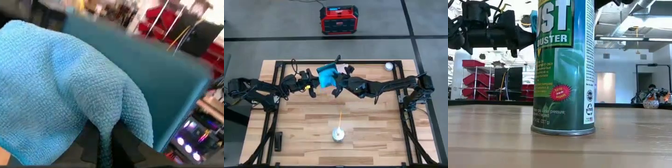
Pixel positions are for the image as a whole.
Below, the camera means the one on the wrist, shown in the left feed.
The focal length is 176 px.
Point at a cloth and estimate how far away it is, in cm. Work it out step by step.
Position in the image: (29, 92)
Edges: (13, 155), (83, 42)
Apparent size = √((83 − 13)² + (155 − 42)²) = 133 px
Real size ≈ 8.4 cm
Depth = focal length × real size / apparent size = 176 × 8.4 / 133 = 11.1 cm
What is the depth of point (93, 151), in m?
0.065
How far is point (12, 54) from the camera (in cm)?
10.3
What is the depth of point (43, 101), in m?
0.110
